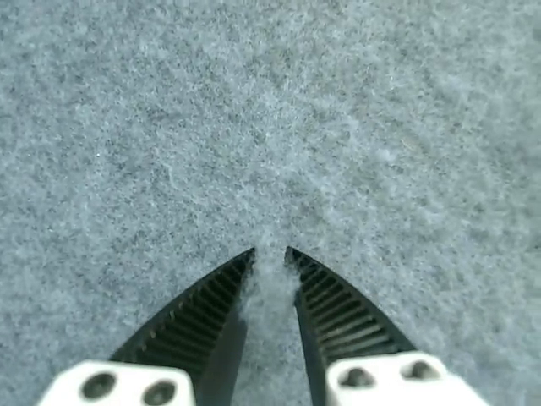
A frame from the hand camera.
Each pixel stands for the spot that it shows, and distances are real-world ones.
The distance of point column 516, row 309 from point column 172, row 178 is about 124mm.
Seen from the camera, point column 172, row 178 lies at a depth of 134mm.
The distance between the camera and point column 245, row 362 comes out to 128mm.
